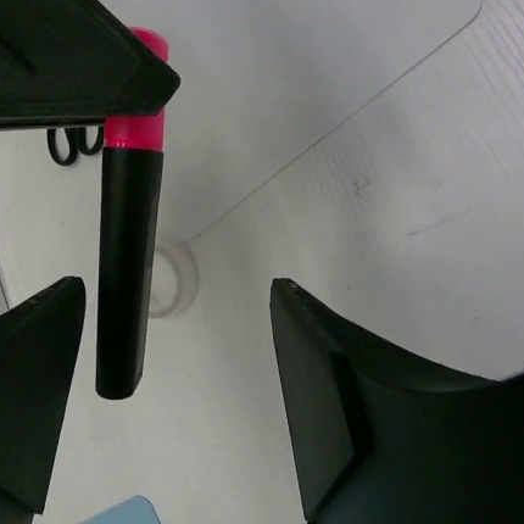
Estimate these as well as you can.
Is 3 cm more than the distance from the fingertips to the pink highlighter near [133, 155]? -> no
